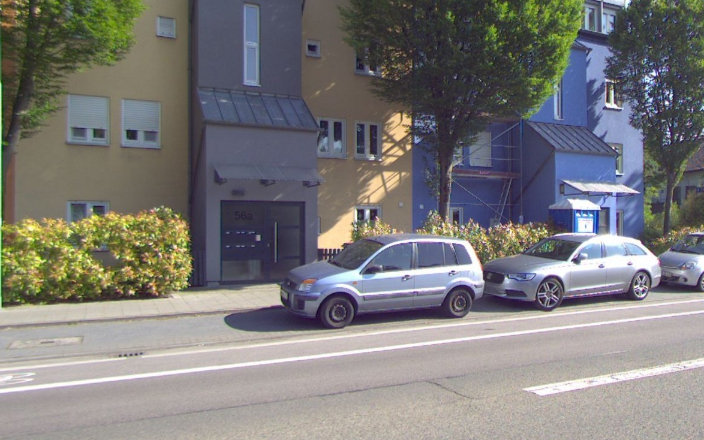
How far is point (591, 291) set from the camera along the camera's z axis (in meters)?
13.6

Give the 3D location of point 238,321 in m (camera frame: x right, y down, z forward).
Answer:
(-1.99, 1.73, 10.91)

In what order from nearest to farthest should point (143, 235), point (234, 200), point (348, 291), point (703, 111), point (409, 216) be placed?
1. point (348, 291)
2. point (143, 235)
3. point (234, 200)
4. point (409, 216)
5. point (703, 111)

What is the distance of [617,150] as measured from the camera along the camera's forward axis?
23.9m

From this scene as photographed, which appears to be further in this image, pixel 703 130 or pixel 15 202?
pixel 703 130

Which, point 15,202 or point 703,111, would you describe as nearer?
point 15,202

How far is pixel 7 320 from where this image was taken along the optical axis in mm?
10577

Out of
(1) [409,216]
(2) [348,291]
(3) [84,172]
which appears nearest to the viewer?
(2) [348,291]

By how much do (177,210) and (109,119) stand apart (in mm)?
4390

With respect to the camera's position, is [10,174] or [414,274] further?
[10,174]

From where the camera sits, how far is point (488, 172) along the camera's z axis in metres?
20.7

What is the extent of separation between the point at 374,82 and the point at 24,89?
28.1 ft

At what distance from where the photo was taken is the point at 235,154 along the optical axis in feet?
51.0

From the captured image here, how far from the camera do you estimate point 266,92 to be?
17384mm

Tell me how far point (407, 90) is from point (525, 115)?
6.54 m

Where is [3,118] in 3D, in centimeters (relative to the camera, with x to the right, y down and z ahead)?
(-743, -210, 1386)

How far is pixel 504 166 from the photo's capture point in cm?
2129

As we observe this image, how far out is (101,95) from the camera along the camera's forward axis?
16836mm

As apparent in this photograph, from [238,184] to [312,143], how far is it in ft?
7.29

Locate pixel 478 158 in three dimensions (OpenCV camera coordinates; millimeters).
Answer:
(4655, -2171, 21281)

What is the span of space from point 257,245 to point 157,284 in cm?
308

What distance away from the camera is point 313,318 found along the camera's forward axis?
35.9 feet

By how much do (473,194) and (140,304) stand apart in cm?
1262
